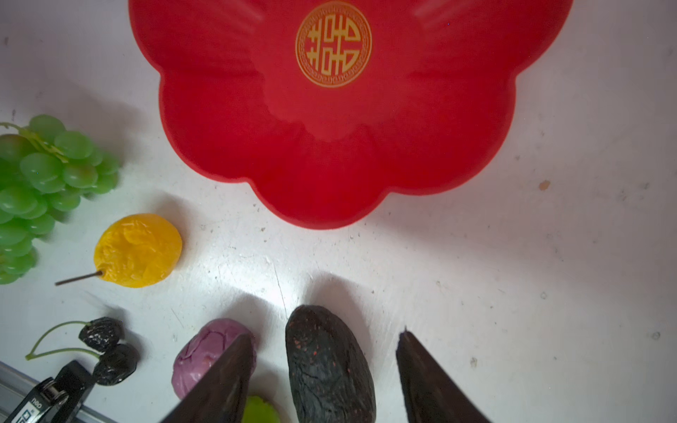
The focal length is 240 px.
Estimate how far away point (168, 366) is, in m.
0.22
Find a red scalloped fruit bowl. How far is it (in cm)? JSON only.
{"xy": [339, 103], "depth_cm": 18.7}
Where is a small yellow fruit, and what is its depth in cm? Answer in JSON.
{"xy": [137, 253], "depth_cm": 17.0}
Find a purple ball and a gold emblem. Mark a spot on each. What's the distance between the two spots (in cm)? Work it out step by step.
Purple ball: at (201, 353), depth ~ 16.5 cm
Gold emblem: at (335, 31), depth ~ 18.4 cm
Difference across the image ~ 24.2 cm
Depth difference = 18.4 - 16.5 = 1.9 cm
Total distance = sqrt(difference across the image**2 + depth difference**2) = sqrt(24.2**2 + 1.9**2) = 24.3 cm
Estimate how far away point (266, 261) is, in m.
0.20
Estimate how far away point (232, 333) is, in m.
0.18
